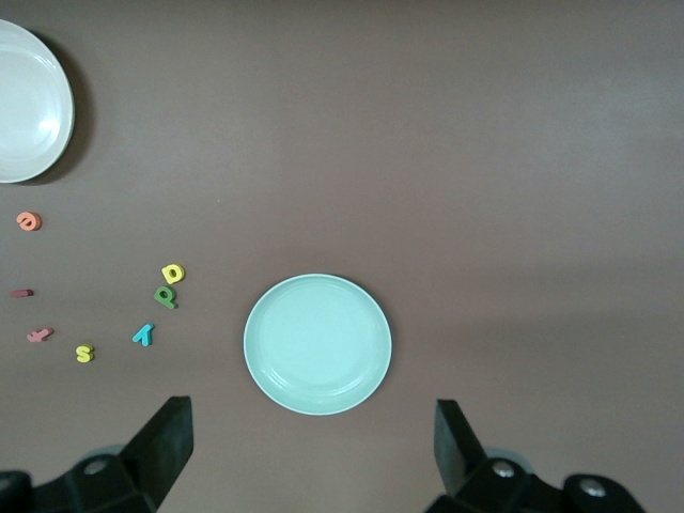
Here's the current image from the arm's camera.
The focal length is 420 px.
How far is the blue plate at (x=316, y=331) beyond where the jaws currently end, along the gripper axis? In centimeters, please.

Approximately 39.9cm

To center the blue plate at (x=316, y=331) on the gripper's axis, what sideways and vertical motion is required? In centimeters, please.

Left: 2.4cm / down: 8.8cm

